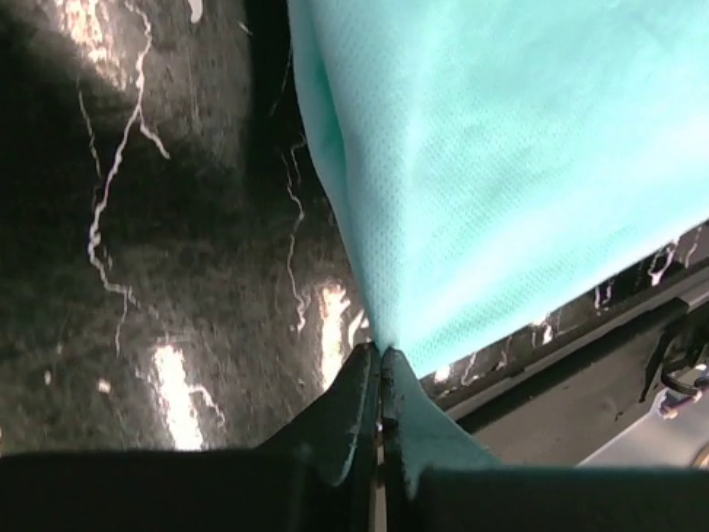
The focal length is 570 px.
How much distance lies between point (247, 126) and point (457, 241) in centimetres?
6.3

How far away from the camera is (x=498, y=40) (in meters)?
0.15

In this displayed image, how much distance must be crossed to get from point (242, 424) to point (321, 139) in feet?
0.38

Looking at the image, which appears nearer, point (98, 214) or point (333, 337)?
point (98, 214)

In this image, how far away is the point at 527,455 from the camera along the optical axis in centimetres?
36.6

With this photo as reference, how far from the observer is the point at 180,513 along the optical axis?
0.03 m

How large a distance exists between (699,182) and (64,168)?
0.23 metres

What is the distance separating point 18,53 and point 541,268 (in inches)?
5.85

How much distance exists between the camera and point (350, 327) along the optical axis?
0.684 feet

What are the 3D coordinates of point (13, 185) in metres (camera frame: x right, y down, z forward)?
(-0.073, -0.017, 0.126)

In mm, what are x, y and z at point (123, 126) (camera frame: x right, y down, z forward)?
(-52, -32, 132)

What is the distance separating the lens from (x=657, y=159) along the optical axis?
20.8 centimetres

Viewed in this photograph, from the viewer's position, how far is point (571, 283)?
0.632 feet

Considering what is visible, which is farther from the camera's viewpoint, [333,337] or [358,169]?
[333,337]

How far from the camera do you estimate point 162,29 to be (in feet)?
0.42

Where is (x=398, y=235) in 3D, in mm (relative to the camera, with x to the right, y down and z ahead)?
(11, -7, 133)

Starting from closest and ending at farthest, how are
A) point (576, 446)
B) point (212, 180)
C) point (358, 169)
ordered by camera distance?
point (358, 169) < point (212, 180) < point (576, 446)

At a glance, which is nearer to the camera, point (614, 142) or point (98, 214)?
point (98, 214)

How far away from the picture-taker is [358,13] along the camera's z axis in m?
0.12

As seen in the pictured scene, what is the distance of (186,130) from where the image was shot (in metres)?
0.14

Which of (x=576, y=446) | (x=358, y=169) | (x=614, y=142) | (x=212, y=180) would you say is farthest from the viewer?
(x=576, y=446)

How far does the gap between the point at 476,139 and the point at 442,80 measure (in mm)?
20
